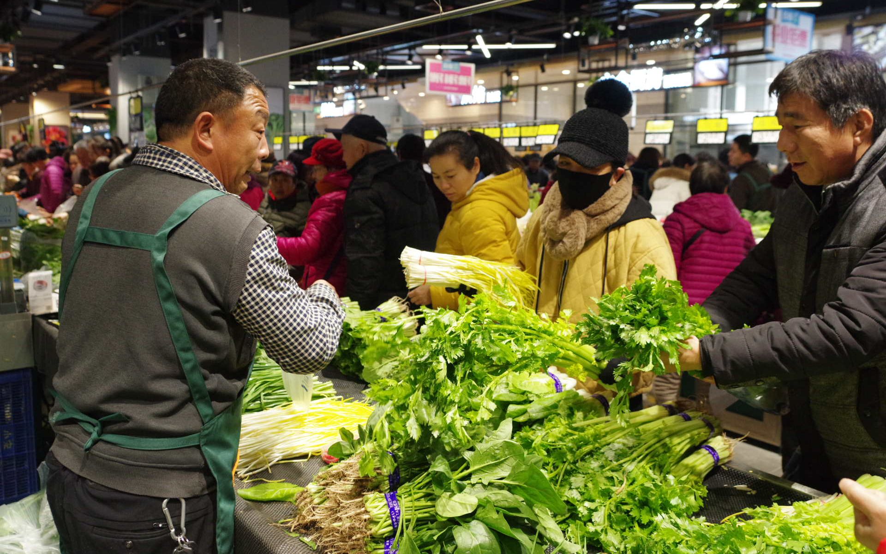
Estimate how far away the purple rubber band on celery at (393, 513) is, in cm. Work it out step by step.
Opposite edges: (388, 492), (397, 529)
True size ~ 9.6 cm
Apparent size = sqrt((397 - 388)**2 + (529 - 492)**2) = 38 px
Focal length ~ 660 px
Depth = focal length * true size / apparent size = 660 * 9.6 / 38 = 166.7 cm
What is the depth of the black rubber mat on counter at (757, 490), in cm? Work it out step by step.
Opposite edges: (696, 515), (807, 488)
True size ~ 33.9 cm
Apparent size = sqrt((807 - 696)**2 + (515 - 488)**2) = 114 px
Depth = focal length * true size / apparent size = 660 * 33.9 / 114 = 196.3 cm
